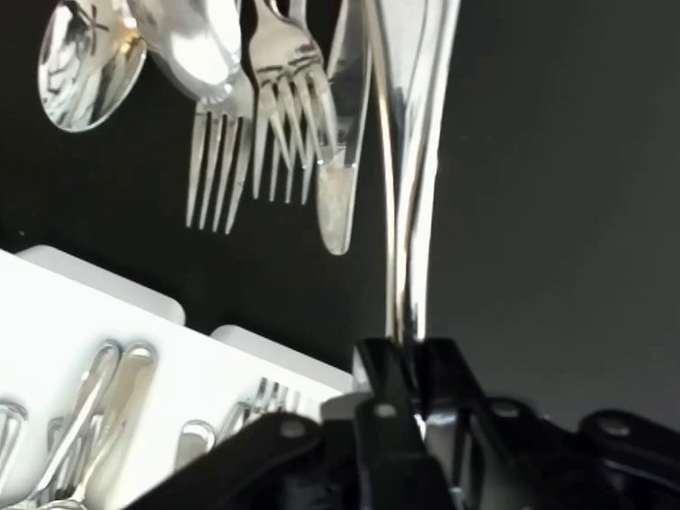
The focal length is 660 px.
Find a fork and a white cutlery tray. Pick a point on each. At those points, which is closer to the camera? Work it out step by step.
Fork: at (286, 59), depth ≈ 25.8 cm
White cutlery tray: at (47, 304), depth ≈ 31.8 cm
Depths: 25.8 < 31.8
Answer: fork
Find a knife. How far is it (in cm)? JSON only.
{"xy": [350, 61], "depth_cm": 25.9}
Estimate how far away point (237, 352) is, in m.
0.277
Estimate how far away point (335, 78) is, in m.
0.263
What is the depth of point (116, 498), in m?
0.373
